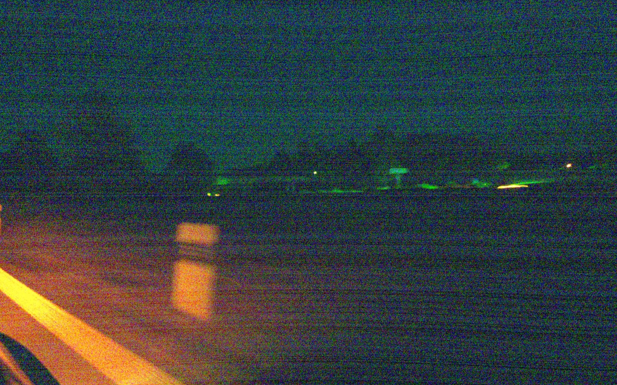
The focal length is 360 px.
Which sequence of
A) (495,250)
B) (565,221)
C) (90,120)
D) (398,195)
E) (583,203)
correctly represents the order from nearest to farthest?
(495,250)
(565,221)
(583,203)
(90,120)
(398,195)

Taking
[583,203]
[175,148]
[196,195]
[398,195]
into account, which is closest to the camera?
[583,203]

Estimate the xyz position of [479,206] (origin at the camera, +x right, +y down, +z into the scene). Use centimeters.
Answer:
(1149, 92, 2382)

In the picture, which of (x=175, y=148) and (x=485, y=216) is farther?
(x=175, y=148)

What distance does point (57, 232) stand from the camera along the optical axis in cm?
1336

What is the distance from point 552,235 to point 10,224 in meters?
21.7

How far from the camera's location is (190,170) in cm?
7435

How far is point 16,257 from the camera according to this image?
7.99m

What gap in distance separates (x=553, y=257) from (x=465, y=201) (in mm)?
25102

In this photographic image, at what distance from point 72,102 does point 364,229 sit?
34005mm

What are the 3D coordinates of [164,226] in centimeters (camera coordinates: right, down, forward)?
(-656, 149, 1637)

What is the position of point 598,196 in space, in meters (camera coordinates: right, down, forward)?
(18.67, 0.24, 22.74)

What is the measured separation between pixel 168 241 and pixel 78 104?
3154 cm

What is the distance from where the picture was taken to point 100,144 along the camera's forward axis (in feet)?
114

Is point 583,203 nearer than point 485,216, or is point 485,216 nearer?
point 485,216

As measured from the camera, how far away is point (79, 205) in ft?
119

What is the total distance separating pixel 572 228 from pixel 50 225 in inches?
827

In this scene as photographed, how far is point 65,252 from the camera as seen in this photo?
895 cm

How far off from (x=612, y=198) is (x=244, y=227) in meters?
22.6

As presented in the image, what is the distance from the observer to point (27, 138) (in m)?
67.7

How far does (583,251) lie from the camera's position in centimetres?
739

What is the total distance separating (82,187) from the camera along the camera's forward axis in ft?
123

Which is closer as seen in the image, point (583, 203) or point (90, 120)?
point (583, 203)
